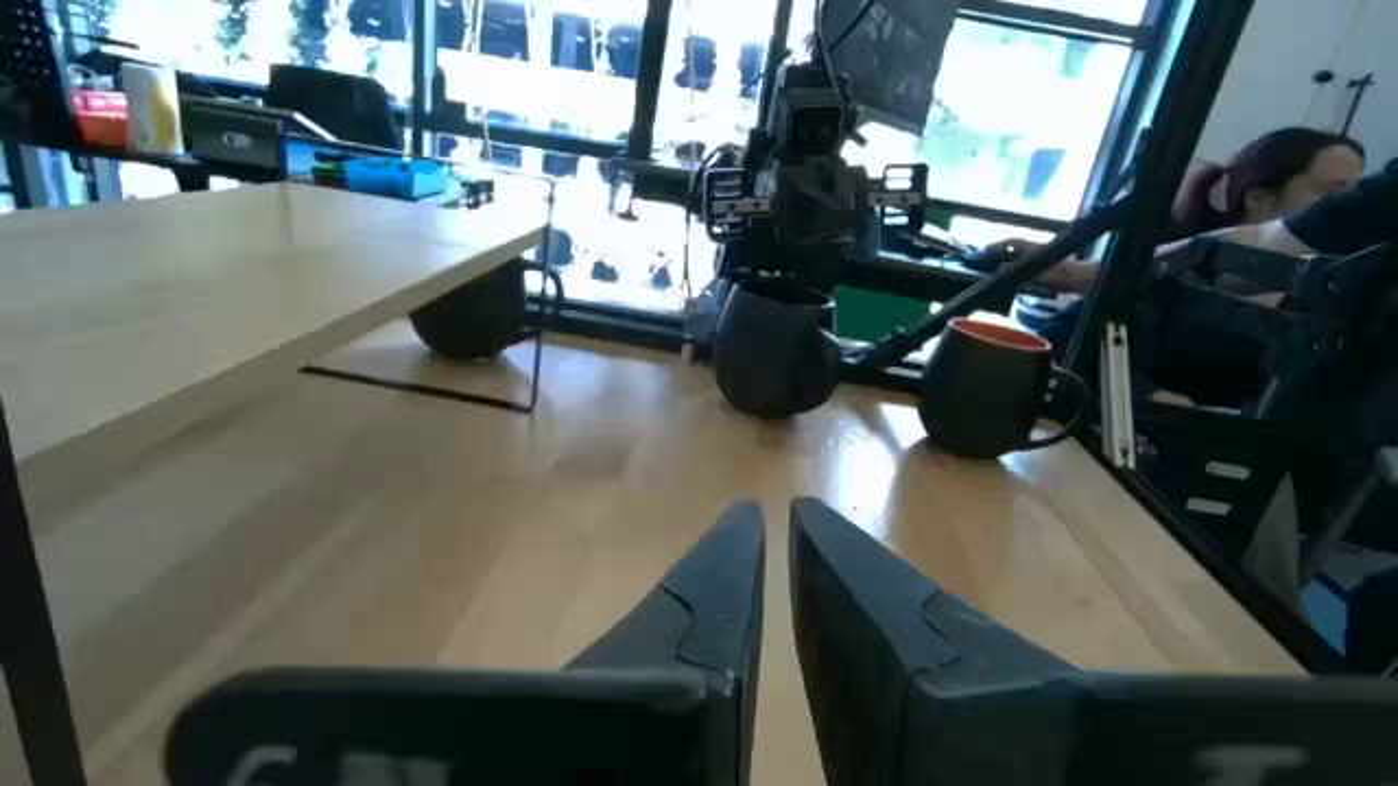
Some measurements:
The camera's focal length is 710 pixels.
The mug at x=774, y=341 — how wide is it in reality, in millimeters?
105 millimeters
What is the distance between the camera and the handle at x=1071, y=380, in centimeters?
69.3 centimeters
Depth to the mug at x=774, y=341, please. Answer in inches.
23.1 inches
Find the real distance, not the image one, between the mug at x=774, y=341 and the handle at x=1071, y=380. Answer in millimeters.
323 millimeters
